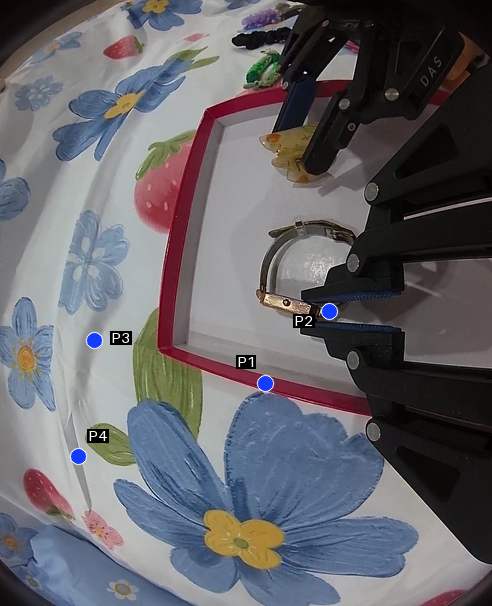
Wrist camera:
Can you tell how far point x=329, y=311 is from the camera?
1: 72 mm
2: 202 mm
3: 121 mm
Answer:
3
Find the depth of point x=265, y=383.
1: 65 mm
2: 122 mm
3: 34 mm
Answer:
2
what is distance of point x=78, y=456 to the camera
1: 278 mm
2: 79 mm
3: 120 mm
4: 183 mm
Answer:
4
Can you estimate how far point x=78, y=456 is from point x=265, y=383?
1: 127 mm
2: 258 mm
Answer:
2
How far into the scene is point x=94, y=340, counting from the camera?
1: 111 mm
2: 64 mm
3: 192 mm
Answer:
3
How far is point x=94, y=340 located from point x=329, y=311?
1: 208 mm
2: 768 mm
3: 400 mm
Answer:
1
